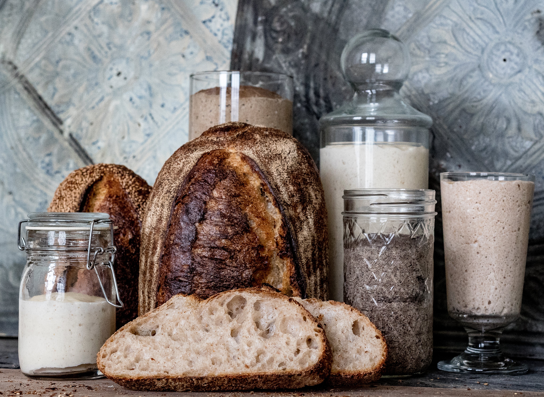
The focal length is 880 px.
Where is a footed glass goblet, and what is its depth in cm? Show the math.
Position in the image: (485, 262)
Endpoints: (482, 371), (487, 172)
Size in the image = sqrt((487 - 482)**2 + (371 - 172)**2) = 199 px
True size ~ 15.3 cm
Distance from the camera = focal length * true size / size in the image = 880 * 15.3 / 199 = 67.7 cm
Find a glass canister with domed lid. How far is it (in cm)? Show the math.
Position in the image: (371, 136)
Endpoints: (339, 299), (389, 33)
Size in the image = sqrt((389 - 339)**2 + (299 - 33)**2) = 271 px
True size ~ 22.1 cm
Distance from the camera = focal length * true size / size in the image = 880 * 22.1 / 271 = 71.8 cm
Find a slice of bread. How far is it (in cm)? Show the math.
Position in the image: (219, 344)
Endpoints: (98, 352), (325, 338)
Size in the image = sqrt((325 - 98)**2 + (352 - 338)**2) = 227 px
True size ~ 15.3 cm
Distance from the camera = focal length * true size / size in the image = 880 * 15.3 / 227 = 59.3 cm
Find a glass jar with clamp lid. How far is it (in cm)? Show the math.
Position in the image: (67, 292)
Endpoints: (60, 376), (73, 212)
Size in the image = sqrt((73 - 60)**2 + (376 - 212)**2) = 165 px
True size ~ 11.8 cm
Distance from the camera = focal length * true size / size in the image = 880 * 11.8 / 165 = 62.9 cm
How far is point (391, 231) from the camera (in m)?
0.643
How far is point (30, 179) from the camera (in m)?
0.894
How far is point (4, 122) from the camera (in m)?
0.900
